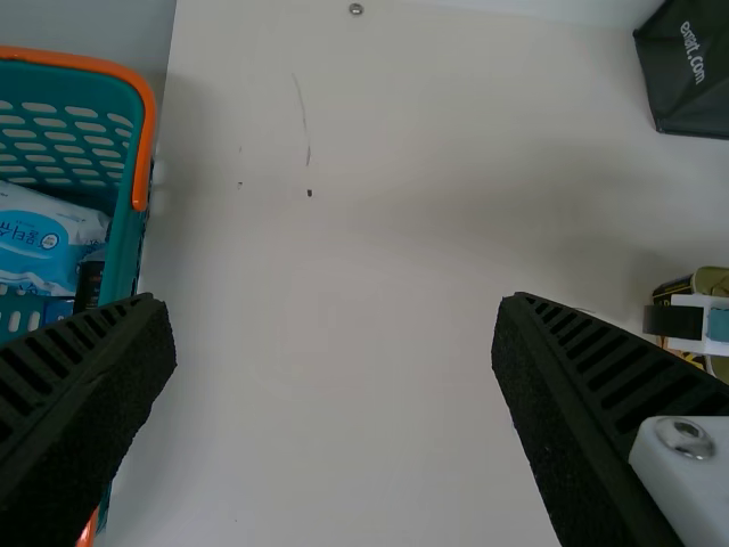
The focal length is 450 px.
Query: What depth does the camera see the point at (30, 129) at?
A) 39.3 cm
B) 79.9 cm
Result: A
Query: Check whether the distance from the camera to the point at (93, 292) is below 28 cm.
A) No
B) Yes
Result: A
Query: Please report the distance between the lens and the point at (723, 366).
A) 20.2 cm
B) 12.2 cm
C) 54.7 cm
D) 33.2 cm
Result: D
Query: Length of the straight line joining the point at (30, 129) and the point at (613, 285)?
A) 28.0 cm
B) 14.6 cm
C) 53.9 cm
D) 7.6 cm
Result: C
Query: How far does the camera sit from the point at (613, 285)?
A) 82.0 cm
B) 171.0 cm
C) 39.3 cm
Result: C
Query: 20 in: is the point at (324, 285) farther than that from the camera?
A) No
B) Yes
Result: A
